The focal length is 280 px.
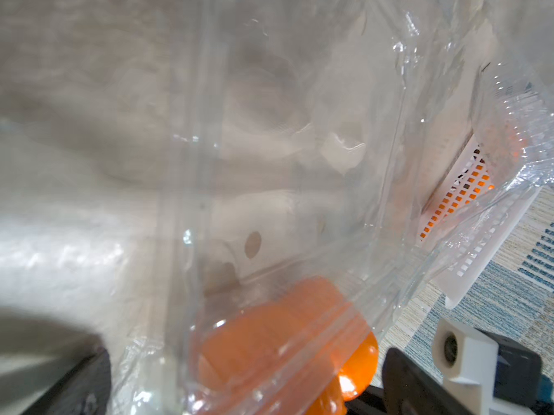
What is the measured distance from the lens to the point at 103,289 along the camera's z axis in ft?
0.255

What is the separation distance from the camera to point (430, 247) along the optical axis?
0.486 metres

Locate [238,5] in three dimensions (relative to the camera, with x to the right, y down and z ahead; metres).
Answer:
(-0.010, -0.047, 0.067)

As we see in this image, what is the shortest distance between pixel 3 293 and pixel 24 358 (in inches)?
0.92

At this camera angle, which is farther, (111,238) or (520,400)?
(520,400)

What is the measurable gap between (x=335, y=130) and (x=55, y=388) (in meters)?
0.134

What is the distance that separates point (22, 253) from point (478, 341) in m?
0.247

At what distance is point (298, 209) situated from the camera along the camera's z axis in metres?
0.148

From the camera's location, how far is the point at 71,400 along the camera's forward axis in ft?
0.217

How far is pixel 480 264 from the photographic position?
0.429 meters

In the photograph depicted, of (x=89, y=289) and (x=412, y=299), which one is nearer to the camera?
(x=89, y=289)

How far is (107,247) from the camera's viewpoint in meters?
0.072

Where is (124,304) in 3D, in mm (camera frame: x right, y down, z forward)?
(-50, 30, 86)

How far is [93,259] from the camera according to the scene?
0.232 feet

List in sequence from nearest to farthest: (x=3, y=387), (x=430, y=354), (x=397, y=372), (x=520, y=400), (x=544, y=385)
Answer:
(x=3, y=387) < (x=397, y=372) < (x=520, y=400) < (x=544, y=385) < (x=430, y=354)

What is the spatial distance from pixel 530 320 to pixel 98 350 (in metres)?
0.802

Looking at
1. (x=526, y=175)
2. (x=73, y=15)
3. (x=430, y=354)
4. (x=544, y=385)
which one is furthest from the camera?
(x=430, y=354)

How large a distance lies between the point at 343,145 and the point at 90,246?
123mm

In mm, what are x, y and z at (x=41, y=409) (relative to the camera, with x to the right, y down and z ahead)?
(-55, 45, 60)

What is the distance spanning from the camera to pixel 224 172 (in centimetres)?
9.2

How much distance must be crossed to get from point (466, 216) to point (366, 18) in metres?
0.437

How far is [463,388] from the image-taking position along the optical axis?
202 millimetres

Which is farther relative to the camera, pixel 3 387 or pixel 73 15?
pixel 3 387
